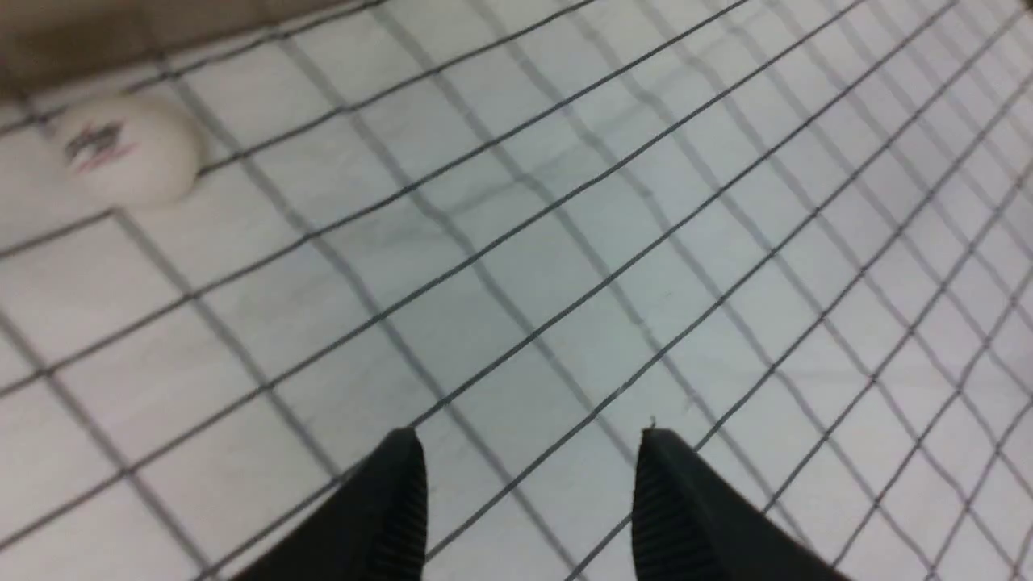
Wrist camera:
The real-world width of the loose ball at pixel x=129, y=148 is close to 4 cm.
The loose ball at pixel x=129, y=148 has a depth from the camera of 22 cm.
